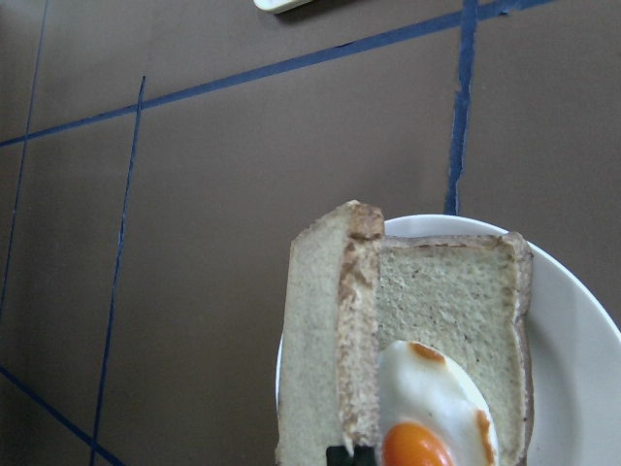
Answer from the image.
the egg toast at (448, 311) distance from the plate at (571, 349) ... 5.4 cm
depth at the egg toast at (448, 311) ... 21.2 cm
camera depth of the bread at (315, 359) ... 14.5 cm
